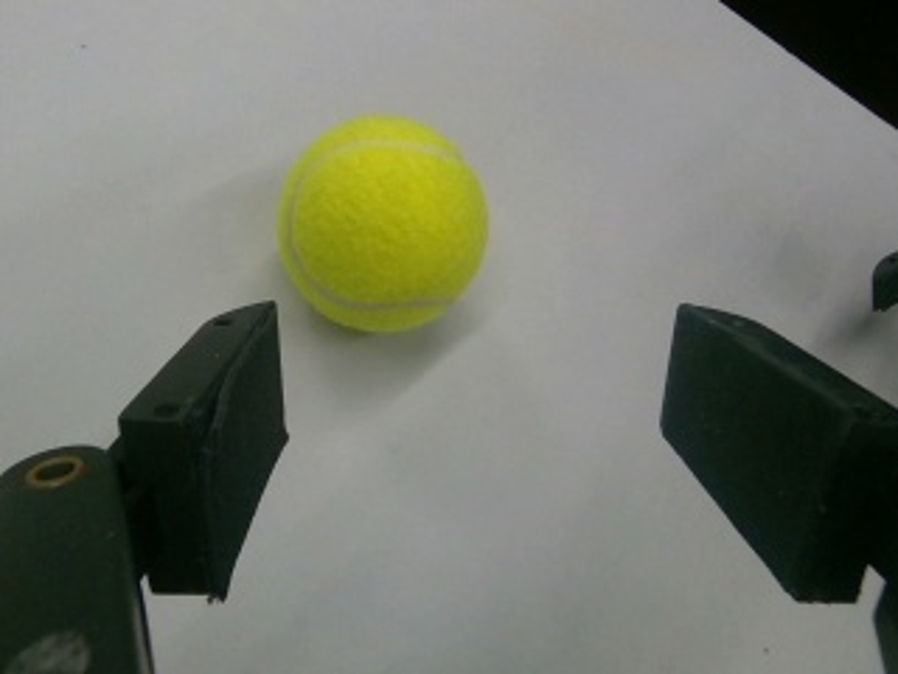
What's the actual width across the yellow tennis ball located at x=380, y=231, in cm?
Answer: approx. 6.2 cm
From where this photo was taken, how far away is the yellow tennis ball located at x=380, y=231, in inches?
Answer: approx. 6.5 in
